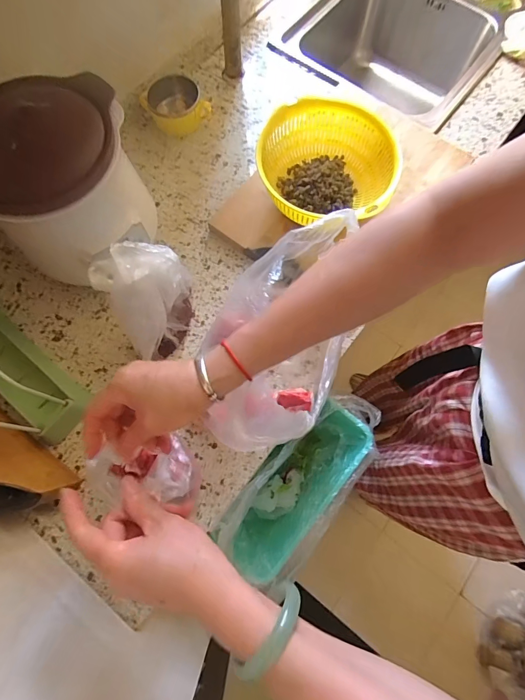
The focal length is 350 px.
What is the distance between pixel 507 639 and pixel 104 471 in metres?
1.34

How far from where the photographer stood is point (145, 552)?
0.26 meters

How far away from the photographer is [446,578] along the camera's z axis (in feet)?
3.87

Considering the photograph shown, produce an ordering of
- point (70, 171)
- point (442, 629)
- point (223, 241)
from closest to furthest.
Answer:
1. point (70, 171)
2. point (223, 241)
3. point (442, 629)

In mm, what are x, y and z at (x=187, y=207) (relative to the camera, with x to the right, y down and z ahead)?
(-135, -256, 633)

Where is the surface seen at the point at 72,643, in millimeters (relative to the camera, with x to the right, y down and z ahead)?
(-186, 287, 345)

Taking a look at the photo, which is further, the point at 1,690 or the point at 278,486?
the point at 278,486

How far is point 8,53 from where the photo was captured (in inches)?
19.74

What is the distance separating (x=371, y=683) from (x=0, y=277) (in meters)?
0.71

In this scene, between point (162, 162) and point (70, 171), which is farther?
point (162, 162)

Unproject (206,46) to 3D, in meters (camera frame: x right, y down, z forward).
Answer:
(-0.112, -0.605, 0.702)

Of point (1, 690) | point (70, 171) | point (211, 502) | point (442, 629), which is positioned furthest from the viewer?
point (442, 629)

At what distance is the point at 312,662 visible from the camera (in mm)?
238

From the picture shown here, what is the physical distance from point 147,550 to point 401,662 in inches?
49.05

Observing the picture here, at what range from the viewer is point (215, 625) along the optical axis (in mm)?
247

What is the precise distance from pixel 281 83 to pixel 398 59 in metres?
0.47

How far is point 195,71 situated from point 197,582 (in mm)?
860

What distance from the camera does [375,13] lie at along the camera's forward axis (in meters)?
0.84

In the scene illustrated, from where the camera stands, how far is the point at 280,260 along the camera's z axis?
446 millimetres

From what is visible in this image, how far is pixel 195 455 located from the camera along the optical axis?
51.2cm

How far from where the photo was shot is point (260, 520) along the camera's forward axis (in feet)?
2.09

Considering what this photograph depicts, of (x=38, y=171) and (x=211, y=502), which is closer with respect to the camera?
(x=38, y=171)

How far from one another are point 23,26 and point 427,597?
5.520ft
